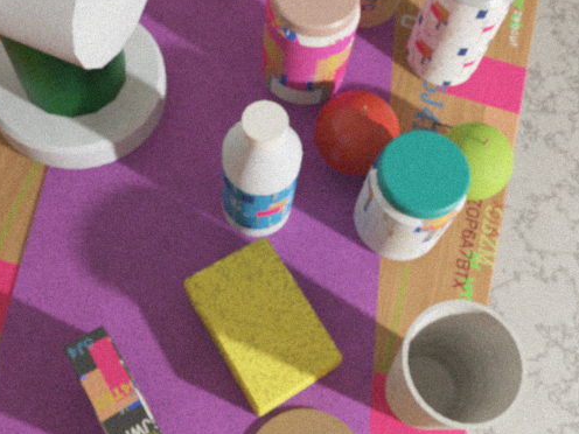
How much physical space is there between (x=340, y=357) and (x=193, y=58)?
0.972 feet

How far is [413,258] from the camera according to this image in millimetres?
604

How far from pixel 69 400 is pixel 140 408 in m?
0.093

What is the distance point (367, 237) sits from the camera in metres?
0.586

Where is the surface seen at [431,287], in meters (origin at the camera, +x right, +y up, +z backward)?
(0.114, -0.057, -0.596)

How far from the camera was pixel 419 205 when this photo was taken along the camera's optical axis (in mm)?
509

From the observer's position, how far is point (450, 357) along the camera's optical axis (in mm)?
552

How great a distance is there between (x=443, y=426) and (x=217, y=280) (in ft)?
0.621

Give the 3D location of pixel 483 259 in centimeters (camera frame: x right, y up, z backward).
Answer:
(16.0, -3.5, -60.8)

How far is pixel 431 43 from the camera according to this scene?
0.619 meters

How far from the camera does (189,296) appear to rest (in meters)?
0.558

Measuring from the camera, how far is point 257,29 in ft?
2.205

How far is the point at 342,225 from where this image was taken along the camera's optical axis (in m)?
0.608

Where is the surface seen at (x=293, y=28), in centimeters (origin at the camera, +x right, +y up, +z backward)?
(0.3, 14.2, -54.9)

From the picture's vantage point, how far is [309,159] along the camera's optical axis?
0.628 meters

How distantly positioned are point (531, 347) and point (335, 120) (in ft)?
3.408
